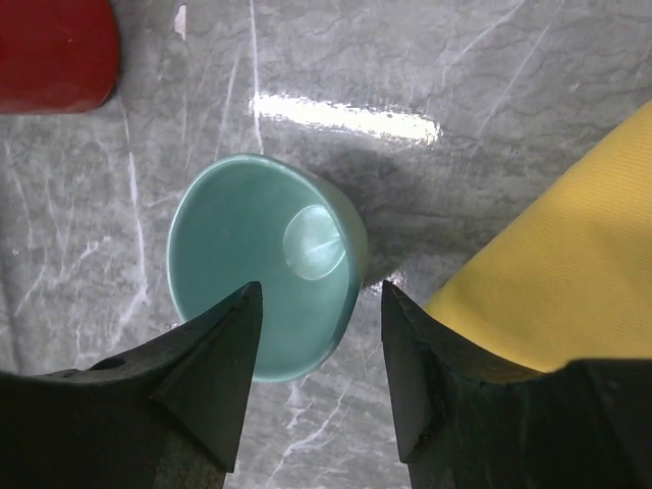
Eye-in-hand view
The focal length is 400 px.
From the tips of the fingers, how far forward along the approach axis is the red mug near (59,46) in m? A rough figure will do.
0.12
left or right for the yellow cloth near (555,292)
right
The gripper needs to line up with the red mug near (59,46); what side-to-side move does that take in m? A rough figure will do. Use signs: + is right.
-0.13
